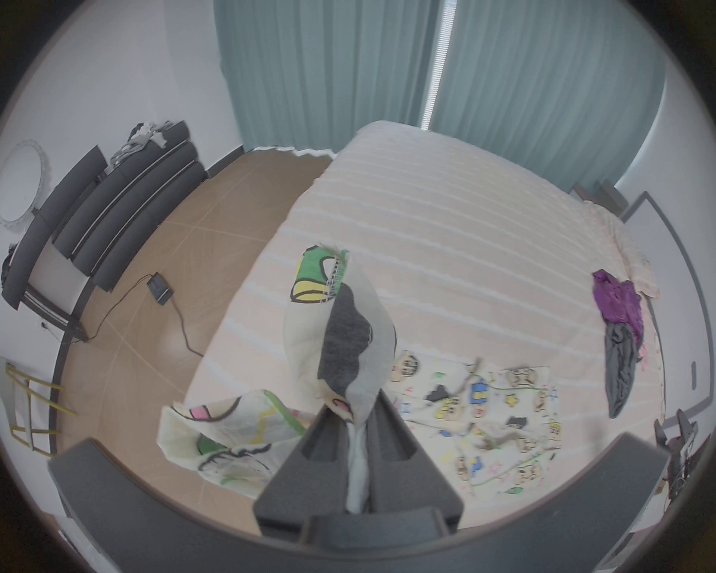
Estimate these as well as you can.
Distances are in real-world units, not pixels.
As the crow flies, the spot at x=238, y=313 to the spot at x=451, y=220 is 52.7 cm.
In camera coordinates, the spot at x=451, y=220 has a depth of 45.7 cm.
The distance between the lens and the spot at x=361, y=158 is 61.0 cm.
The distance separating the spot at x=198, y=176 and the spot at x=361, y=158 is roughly 150.0 cm.
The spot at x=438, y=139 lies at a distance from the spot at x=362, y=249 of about 89.1 cm.
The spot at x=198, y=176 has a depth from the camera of 117.4 cm.
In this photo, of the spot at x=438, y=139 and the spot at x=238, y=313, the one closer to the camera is the spot at x=238, y=313.
